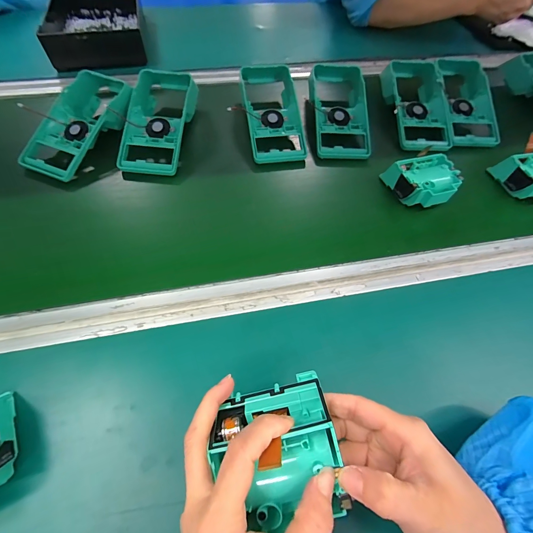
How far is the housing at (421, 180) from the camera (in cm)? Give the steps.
Edge pixels: (379, 177), (463, 177)
True span ≈ 11.0 cm
Span in the image = 463 - 379 = 84 px
Focal length ≈ 300 px
Distance from the camera = focal length × true span / span in the image = 300 × 11.0 / 84 = 39.3 cm
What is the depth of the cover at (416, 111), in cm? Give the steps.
Edge pixels: (411, 59), (431, 151)
True span ≈ 15.4 cm
Span in the image = √((431 - 411)² + (151 - 59)²) = 94 px
Distance from the camera = focal length × true span / span in the image = 300 × 15.4 / 94 = 49.1 cm
